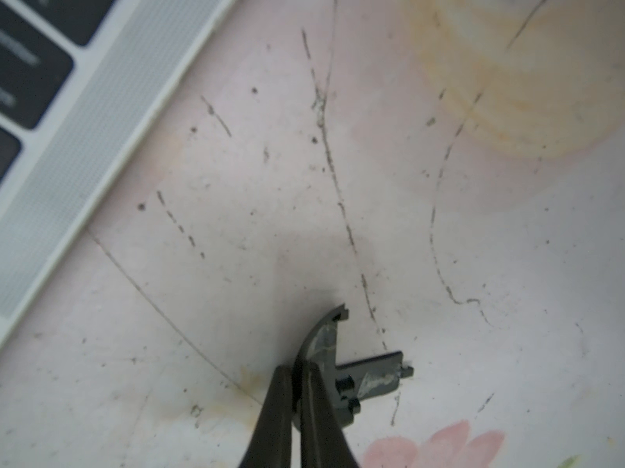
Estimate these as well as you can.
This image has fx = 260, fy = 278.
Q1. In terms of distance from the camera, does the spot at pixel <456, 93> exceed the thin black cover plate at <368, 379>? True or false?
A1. False

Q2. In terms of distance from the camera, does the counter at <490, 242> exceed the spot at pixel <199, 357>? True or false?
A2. True

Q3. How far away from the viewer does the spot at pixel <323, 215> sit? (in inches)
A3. ~3.3in

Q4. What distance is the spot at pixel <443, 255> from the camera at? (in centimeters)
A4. ~10.6cm

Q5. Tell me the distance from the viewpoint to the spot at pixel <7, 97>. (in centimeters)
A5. ~4.5cm

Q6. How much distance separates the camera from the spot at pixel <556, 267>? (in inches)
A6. ~5.2in

